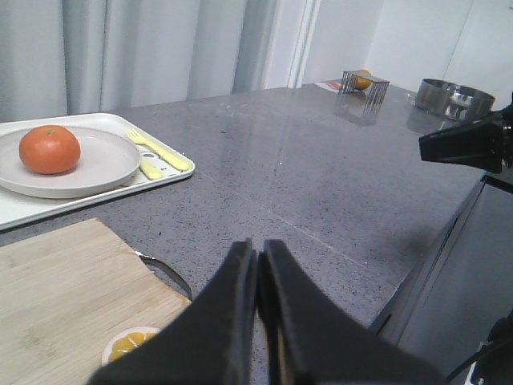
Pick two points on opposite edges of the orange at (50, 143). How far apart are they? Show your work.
Actual size ≈ 6.4 cm
Opposite edges: (50, 125), (50, 173)
Size in pixels = 173 - 125 = 48 px
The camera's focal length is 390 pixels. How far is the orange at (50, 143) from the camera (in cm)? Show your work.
Distance = focal length * actual size / size in pixels = 390 * 6.4 / 48 = 52.0 cm
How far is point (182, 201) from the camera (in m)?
0.543
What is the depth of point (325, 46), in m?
1.354
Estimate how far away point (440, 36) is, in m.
1.480
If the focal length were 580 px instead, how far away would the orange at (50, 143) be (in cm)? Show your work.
Distance = focal length * actual size / size in pixels = 580 * 6.4 / 48 = 77.3 cm
